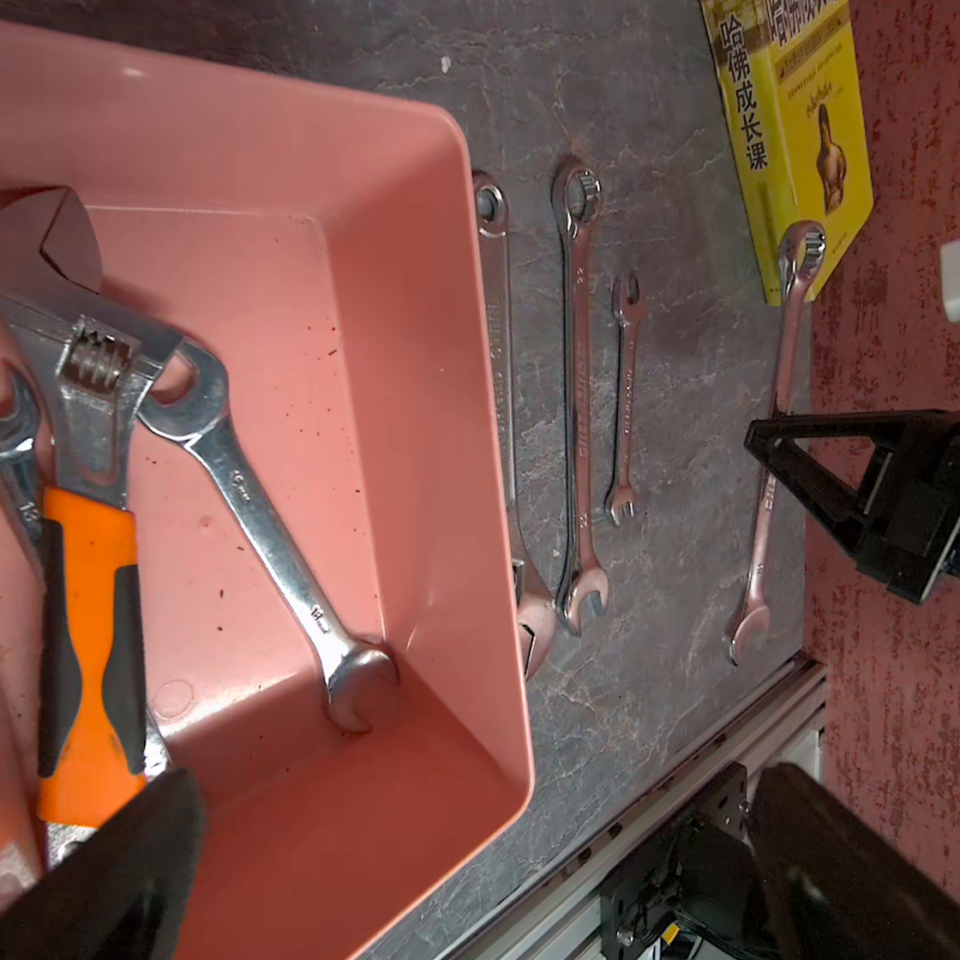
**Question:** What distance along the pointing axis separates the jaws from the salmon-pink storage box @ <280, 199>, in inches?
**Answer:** About 6.8 inches.

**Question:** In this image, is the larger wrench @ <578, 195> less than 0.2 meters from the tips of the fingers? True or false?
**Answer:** false

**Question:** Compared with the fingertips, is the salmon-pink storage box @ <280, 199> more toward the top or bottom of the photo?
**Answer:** The salmon-pink storage box @ <280, 199> is nearer the top of the photo than the fingertips.

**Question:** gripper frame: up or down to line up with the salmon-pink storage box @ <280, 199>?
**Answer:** Move up.

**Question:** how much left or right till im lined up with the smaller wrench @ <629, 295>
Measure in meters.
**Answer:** Something like 0.101 meters to the right.

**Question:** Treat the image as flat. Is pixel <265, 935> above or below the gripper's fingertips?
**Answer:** In the image, pixel <265, 935> is below the gripper's fingertips.

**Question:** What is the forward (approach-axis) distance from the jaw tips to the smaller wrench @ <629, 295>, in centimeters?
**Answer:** Estimated 33.0 centimeters.

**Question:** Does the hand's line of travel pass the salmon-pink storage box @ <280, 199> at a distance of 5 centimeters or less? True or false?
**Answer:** false

